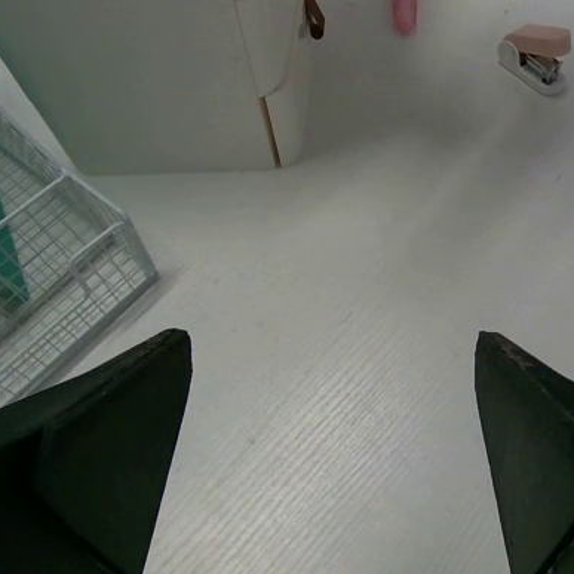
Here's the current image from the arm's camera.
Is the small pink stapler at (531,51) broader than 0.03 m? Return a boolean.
True
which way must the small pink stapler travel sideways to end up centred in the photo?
Left
